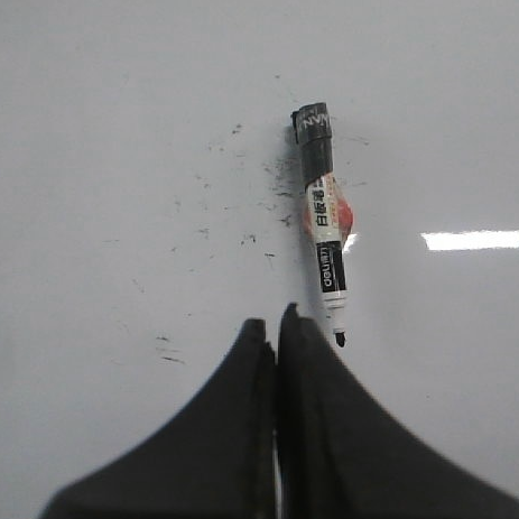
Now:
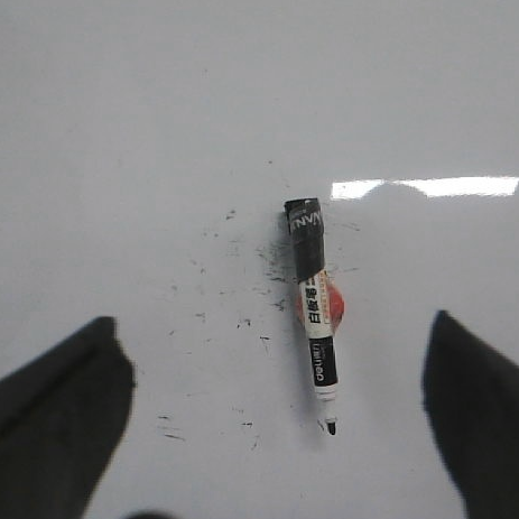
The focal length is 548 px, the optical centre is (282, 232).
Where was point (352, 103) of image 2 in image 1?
[359, 18]
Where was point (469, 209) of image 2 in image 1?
[480, 121]
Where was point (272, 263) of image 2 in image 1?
[279, 178]
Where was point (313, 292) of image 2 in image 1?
[320, 194]
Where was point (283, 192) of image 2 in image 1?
[290, 106]
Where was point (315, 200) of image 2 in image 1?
[323, 104]
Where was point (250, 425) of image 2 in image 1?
hidden
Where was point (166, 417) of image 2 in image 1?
[165, 338]
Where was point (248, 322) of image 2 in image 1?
[253, 238]
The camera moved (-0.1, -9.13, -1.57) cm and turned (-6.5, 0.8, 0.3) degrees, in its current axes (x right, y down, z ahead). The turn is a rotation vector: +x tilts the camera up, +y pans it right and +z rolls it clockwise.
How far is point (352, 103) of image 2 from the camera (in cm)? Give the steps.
In image 1: (359, 18)
Lens distortion: small
With the camera's turn undone = (359, 18) rotated by (6.5, -0.8, -0.3) degrees = (354, -57)
Disparity in y = -57 - 103 = -160 px
Pixels from centre = -57 - 232 = -289 px
Depth = (focal length * move down - pixels from centre * move ahead) / disparity = (548 * (-9.13) - (-289) * (-1.57)) / (-160) = (-5003.24 - 453.73) / (-160) = -5456.97 / (-160) = 34.1 cm
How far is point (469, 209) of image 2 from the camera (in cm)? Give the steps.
In image 1: (480, 121)
Lens distortion: small
With the camera's turn undone = (480, 121) rotated by (6.5, -0.8, -0.3) degrees = (476, 54)
Disparity in y = 54 - 209 = -155 px
Pixels from centre = 54 - 232 = -178 px
Depth = (focal length * move down - pixels from centre * move ahead) / disparity = (548 * (-9.13) - (-178) * (-1.57)) / (-155) = (-5003.24 - 279.46) / (-155) = -5282.7 / (-155) = 34.1 cm
